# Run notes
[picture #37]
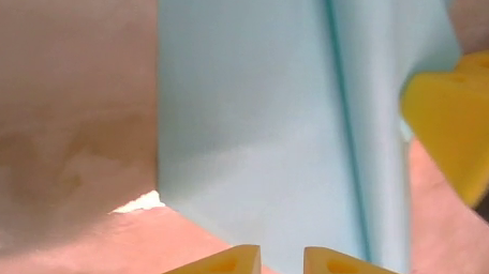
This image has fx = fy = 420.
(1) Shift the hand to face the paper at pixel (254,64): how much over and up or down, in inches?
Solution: left by 0.3, up by 1.4
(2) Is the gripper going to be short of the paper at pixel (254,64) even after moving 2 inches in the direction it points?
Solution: No.
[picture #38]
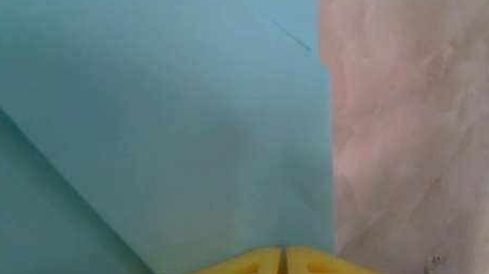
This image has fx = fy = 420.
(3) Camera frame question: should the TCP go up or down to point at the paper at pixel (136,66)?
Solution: up
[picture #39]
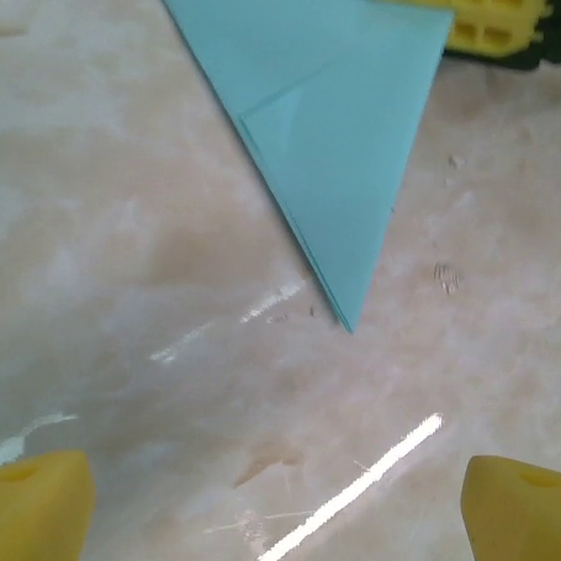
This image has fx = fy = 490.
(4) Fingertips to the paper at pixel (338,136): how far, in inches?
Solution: 6.2
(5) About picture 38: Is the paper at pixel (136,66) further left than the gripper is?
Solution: Yes.
